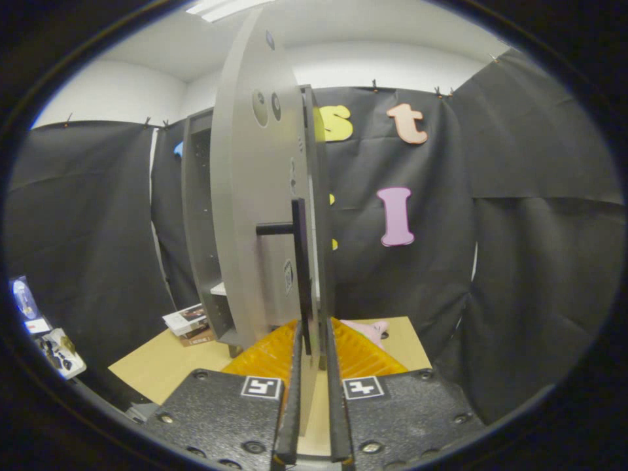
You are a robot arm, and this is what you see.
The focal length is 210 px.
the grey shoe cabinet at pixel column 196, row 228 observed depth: 0.531 meters
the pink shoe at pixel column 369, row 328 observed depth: 0.579 meters
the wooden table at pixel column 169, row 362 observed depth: 0.497 meters
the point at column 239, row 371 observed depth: 0.077 meters
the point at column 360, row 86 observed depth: 0.763 meters
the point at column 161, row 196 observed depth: 0.950 meters
